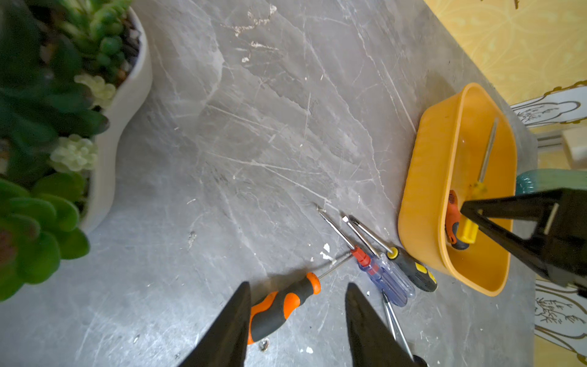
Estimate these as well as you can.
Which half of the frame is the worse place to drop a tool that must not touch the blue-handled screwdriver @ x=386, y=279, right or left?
Right.
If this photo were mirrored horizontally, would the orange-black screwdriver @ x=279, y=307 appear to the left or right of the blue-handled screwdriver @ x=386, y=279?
Right.
